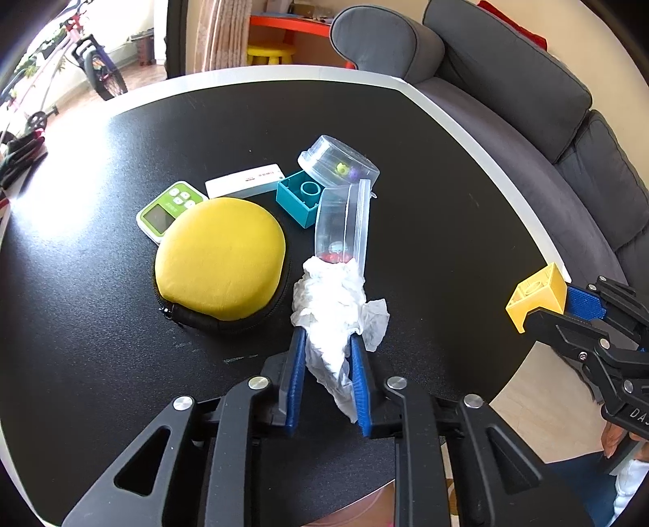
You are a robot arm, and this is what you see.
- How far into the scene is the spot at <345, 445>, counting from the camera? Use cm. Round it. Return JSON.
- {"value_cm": 11}
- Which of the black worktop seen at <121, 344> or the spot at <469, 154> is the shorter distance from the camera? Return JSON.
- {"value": "black worktop seen at <121, 344>"}
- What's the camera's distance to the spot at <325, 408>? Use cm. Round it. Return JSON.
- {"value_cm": 12}
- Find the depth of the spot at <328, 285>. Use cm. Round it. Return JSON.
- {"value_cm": 11}
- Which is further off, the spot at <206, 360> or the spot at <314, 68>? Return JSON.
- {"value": "spot at <314, 68>"}
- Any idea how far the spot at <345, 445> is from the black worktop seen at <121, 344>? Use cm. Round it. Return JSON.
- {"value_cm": 14}
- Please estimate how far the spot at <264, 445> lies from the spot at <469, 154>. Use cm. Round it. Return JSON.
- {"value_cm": 42}
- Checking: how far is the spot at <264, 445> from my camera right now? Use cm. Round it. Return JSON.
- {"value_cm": 10}
